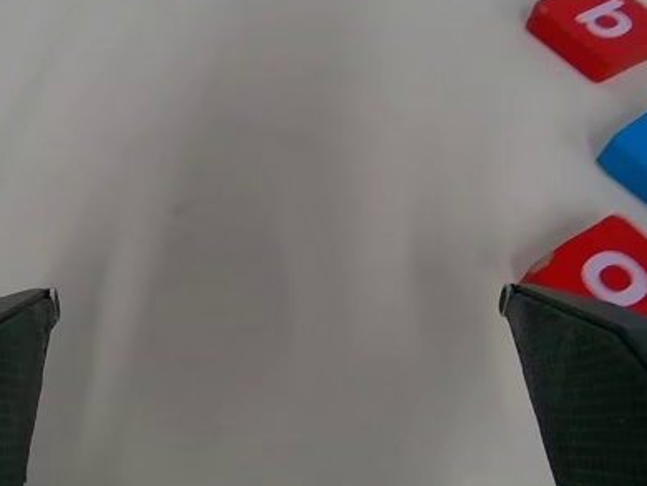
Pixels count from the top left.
* **point (236, 226) range from camera:** 6.2 inches
* **point (252, 266) camera distance:** 5.9 inches
* **point (584, 259) depth estimate:** 5.8 inches
* **range to point (196, 191):** 6.4 inches
* **measured depth of point (156, 380):** 5.2 inches
* **distance from camera to point (357, 339):** 5.6 inches
* **range to point (224, 233):** 6.1 inches
* **point (156, 380) ↔ point (357, 339) distance:** 1.7 inches
